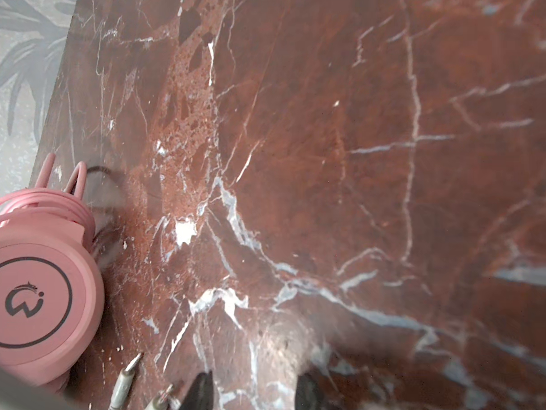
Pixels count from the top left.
1. How far are the gripper fingertips from the black-ringed W-like emblem at (28, 286)? A rough figure will do. Reply in plain English.
Distance from the fingertips to the black-ringed W-like emblem at (28, 286): 17 cm.
